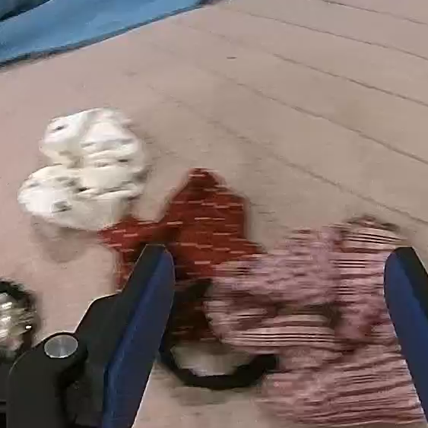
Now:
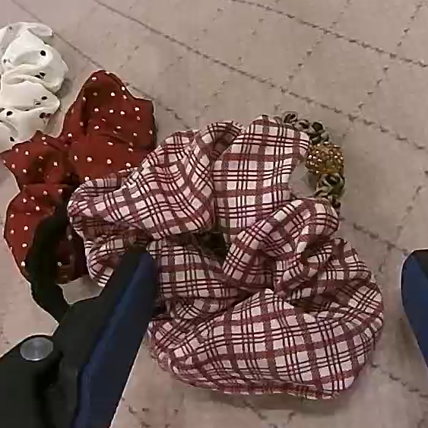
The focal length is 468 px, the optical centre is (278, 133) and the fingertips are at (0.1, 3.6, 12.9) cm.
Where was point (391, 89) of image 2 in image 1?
out of view
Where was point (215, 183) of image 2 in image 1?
[338, 270]
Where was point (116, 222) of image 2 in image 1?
[258, 295]
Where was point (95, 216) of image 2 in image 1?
[241, 291]
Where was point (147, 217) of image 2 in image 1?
[287, 293]
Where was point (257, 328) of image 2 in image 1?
[367, 372]
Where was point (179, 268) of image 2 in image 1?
[294, 324]
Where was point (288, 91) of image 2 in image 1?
[358, 195]
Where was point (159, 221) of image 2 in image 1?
[297, 296]
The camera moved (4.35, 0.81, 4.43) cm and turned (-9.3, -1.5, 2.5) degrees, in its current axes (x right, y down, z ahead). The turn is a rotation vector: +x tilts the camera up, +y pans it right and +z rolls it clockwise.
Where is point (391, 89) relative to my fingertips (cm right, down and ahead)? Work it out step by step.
In image 1: out of view, so can't triangulate
Depth: about 17.2 cm
Right of the camera: about 4.3 cm
Down from the camera: about -1.7 cm
Offset = (right, down, depth) - fingertips = (4.3, -1.7, 17.2) - (0.1, 3.6, 12.9) = (4.2, -5.3, 4.3) cm
Is that point where the fingertips would close? no
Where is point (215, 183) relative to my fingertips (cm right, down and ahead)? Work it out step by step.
In image 1: (338, 270)
Lens distortion: small
Without the rotation = (338, 270) rotated by (9.3, 1.5, -2.5) degrees = (352, 188)
Shift in x = 352 - 215 = 137 px
Pixels from centre = 352 - 278 = 74 px
Depth = (focal length * move right - pixels from centre * move ahead) / shift = (468 * 4.35 - 74 * 4.43) / 137 = (2035.8 - 327.82) / 137 = 1707.98 / 137 = 12.5 cm
Right of the camera = (x - centre x) * depth / focal length = (215 - 278) * 12.5 / 468 = -1.7 cm
Down from the camera = (y - centre y) * depth / focal length = (183 - 133) * 12.5 / 468 = 1.3 cm
Offset = (right, down, depth) - fingertips = (-1.7, 1.3, 12.5) - (0.1, 3.6, 12.9) = (-1.8, -2.3, -0.4) cm
Is that point where the fingertips would close? no
